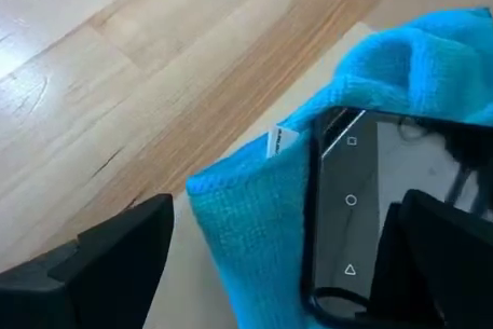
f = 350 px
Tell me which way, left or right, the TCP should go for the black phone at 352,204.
right
